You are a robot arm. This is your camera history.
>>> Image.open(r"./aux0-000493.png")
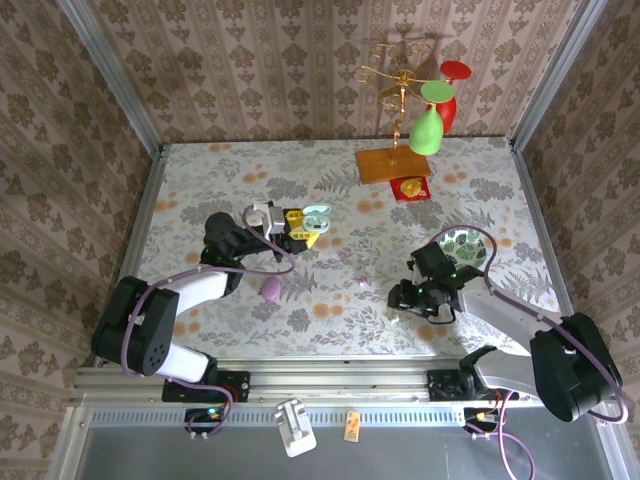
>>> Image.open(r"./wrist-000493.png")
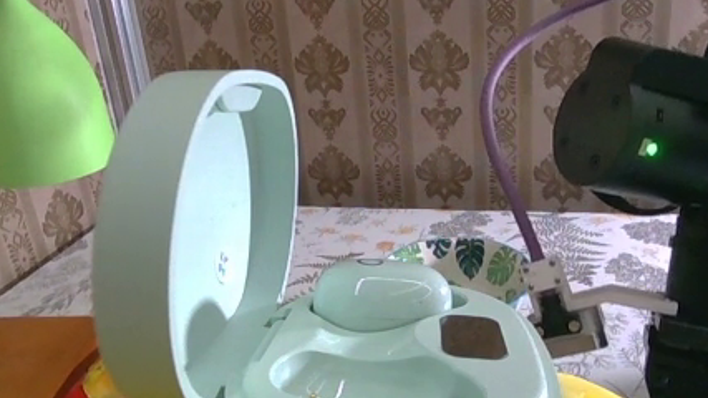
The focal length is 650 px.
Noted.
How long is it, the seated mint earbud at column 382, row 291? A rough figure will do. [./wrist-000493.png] about 21 mm
